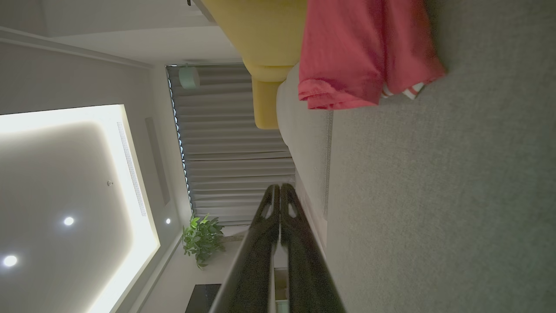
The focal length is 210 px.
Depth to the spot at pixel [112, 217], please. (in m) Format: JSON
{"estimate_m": 2.653}
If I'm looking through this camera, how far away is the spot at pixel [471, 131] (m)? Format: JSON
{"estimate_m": 0.117}
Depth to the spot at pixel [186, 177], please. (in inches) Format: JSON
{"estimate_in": 155.0}
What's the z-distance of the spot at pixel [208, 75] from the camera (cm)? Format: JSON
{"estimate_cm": 337.1}
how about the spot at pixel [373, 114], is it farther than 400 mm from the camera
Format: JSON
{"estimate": false}
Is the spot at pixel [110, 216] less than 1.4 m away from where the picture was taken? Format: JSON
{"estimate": false}
